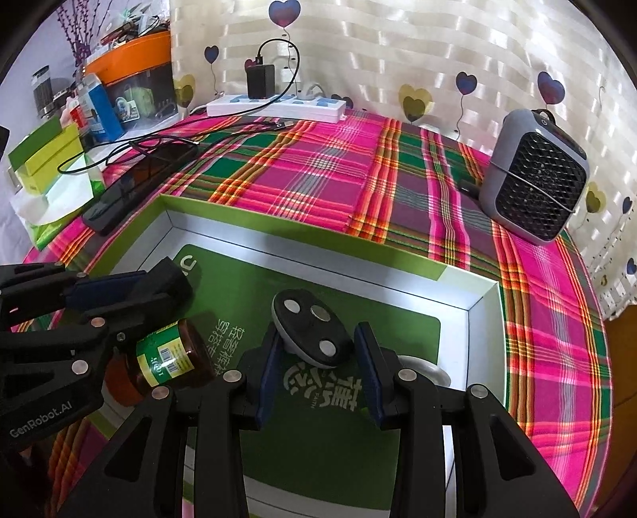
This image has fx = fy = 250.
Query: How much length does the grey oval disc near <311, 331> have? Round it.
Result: 4 centimetres.
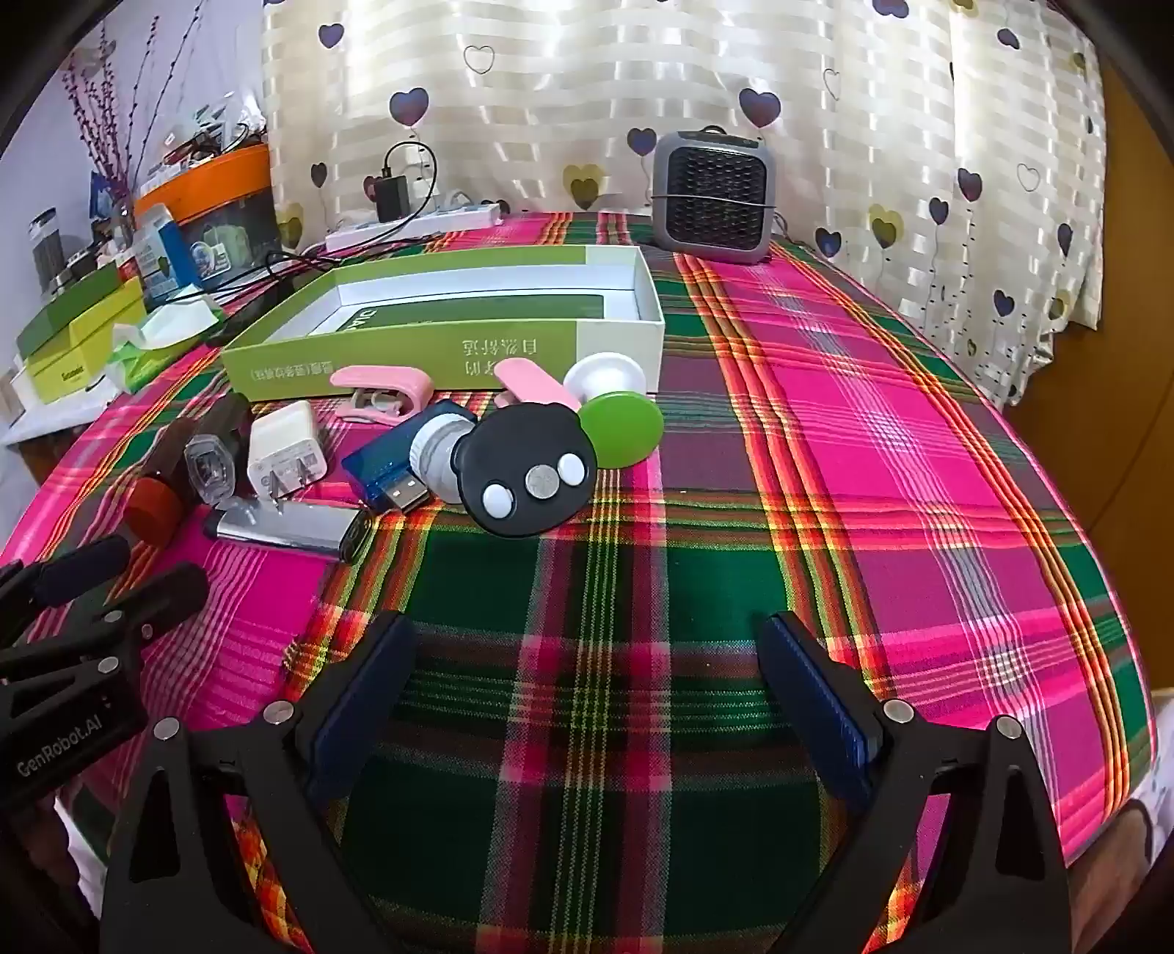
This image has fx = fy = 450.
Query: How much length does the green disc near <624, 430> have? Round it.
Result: 4 centimetres.
